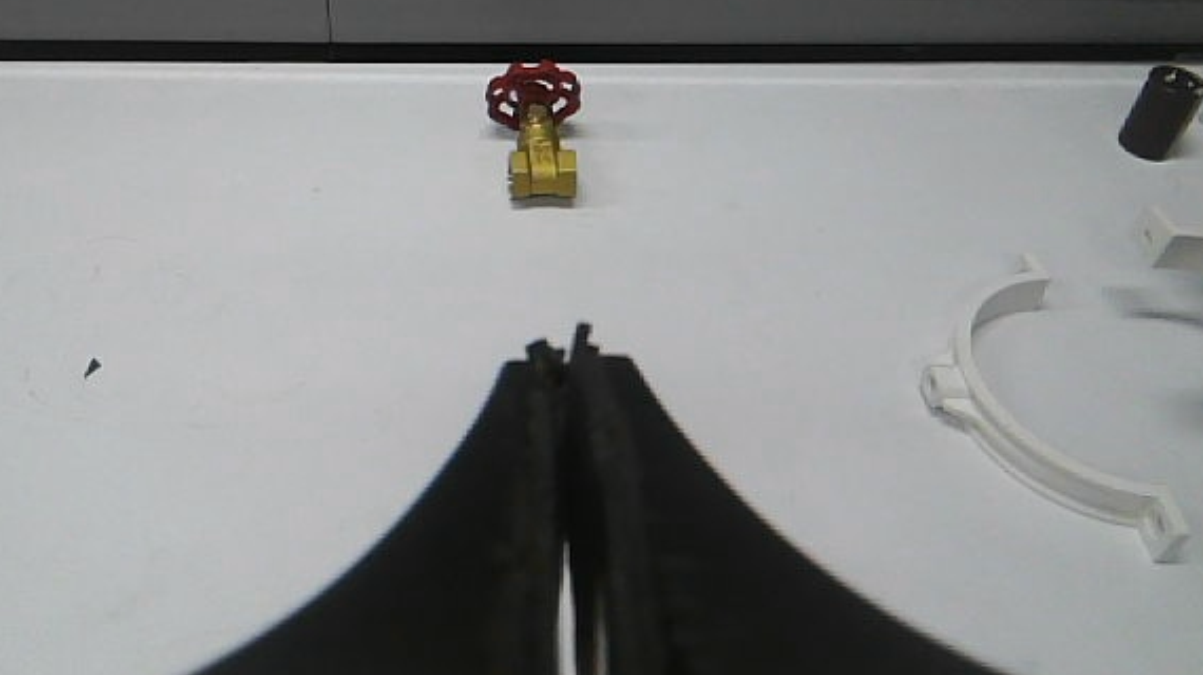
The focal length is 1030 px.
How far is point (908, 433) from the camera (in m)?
0.433
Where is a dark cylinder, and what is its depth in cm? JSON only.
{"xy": [1166, 104], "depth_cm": 57.1}
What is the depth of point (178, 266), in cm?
47.7
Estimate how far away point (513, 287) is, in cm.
48.3
